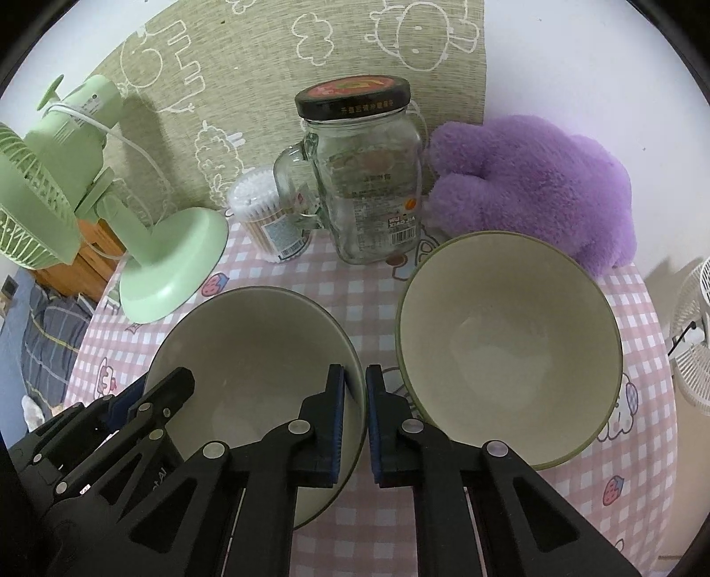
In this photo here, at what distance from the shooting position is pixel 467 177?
0.191 metres

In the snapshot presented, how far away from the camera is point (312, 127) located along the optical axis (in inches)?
5.48

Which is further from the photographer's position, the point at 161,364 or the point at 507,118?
the point at 507,118

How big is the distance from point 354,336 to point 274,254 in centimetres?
10.8

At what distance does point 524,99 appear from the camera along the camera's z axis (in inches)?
6.31

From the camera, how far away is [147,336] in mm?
227

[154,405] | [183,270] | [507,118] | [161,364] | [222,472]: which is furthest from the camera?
[183,270]

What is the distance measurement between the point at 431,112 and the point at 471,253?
0.160 meters

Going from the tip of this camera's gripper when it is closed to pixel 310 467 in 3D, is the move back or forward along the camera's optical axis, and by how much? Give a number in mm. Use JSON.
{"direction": "back", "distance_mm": 65}

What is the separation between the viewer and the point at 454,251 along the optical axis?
5.50 inches

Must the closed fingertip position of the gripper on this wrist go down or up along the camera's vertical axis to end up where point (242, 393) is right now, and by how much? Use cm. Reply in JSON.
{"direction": "down", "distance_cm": 1.9}

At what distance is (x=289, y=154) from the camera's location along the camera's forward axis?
166 millimetres

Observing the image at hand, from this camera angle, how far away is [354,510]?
132 mm

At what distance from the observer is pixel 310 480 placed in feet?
0.210

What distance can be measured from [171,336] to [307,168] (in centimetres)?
13.9

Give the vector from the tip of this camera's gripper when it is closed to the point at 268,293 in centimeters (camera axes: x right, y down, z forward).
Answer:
(-4.6, -4.2, 1.2)

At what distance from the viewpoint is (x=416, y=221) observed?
197 mm

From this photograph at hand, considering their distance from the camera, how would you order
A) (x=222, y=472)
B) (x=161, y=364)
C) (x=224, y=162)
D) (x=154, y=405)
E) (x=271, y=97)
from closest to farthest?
(x=222, y=472), (x=154, y=405), (x=161, y=364), (x=271, y=97), (x=224, y=162)

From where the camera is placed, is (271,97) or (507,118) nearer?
(507,118)

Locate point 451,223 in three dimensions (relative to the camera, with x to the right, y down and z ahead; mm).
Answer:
(79, -64, 201)

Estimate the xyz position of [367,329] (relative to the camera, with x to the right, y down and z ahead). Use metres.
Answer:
(0.011, 0.018, 0.197)

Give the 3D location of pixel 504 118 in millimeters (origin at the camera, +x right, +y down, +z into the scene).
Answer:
(133, -164, 172)

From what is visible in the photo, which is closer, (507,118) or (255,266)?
(507,118)

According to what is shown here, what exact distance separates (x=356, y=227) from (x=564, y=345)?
0.159 meters

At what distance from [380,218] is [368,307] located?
0.067 meters

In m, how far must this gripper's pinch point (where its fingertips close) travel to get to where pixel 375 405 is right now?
0.040

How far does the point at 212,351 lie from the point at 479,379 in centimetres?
15.7
